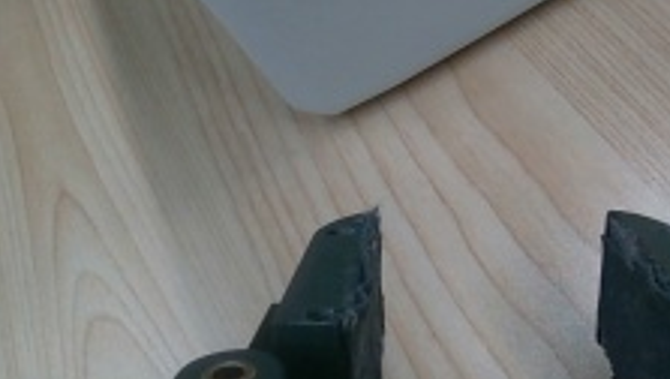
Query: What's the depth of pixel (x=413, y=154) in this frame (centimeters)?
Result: about 16.5 centimeters
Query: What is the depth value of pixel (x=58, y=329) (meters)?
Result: about 0.183 meters
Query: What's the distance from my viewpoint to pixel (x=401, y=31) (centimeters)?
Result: about 15.4 centimeters
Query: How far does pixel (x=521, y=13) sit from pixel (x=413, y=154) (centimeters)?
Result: about 4.6 centimeters
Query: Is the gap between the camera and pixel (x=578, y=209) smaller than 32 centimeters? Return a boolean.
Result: true
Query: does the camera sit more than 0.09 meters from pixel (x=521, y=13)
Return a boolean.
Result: true
